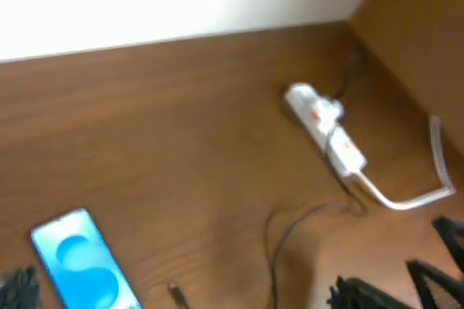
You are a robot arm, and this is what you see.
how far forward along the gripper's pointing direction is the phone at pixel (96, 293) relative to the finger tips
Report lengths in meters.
About 0.217 meters, forward only.
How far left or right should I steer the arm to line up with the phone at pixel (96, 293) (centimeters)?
Maybe 11.4 centimeters left.
